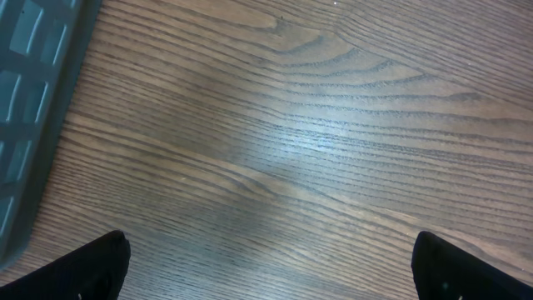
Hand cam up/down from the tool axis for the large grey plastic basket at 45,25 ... up
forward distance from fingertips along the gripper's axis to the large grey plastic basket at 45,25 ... 0.09 m
